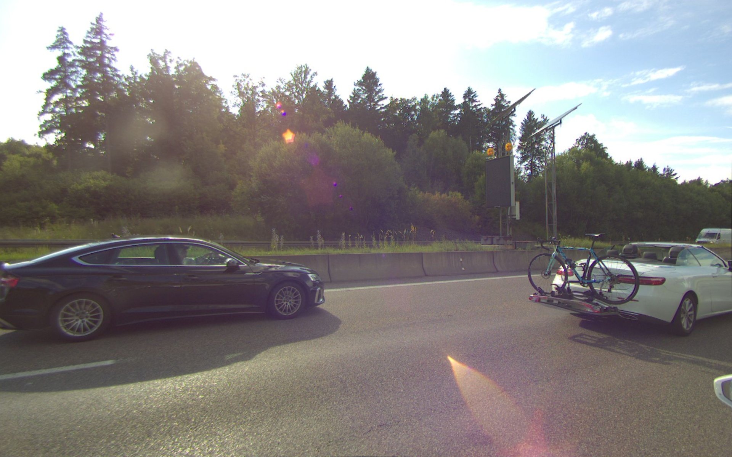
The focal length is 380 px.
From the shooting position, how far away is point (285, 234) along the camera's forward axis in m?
33.5

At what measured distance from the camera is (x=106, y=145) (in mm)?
69507

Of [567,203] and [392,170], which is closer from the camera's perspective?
[392,170]

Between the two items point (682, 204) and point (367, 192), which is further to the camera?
point (682, 204)

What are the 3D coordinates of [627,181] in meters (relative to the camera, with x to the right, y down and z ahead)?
(43.77, -8.05, 63.47)

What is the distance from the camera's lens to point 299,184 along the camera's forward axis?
33.0 metres

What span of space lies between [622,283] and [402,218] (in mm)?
38103

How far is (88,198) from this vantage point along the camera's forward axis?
35034 mm

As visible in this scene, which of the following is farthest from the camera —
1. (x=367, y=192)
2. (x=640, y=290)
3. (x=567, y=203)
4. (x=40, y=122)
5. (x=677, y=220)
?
(x=677, y=220)

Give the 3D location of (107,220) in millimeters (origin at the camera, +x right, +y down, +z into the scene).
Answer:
(-20070, -776, 28848)

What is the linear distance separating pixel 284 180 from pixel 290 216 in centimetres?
312

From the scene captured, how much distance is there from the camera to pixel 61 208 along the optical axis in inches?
1290

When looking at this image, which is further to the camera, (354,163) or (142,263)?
(354,163)

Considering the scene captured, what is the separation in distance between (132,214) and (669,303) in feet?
131

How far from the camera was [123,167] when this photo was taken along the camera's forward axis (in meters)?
69.9

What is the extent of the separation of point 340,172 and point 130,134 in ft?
183

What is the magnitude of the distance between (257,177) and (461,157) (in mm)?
45143

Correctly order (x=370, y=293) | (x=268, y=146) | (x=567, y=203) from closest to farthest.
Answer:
(x=370, y=293), (x=268, y=146), (x=567, y=203)

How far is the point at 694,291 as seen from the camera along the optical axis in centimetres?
602

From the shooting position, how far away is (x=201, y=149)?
53418 millimetres

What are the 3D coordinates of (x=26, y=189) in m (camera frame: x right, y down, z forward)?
(-31.12, -3.64, 34.15)

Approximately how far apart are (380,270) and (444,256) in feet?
9.24

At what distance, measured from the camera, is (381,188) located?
124 feet
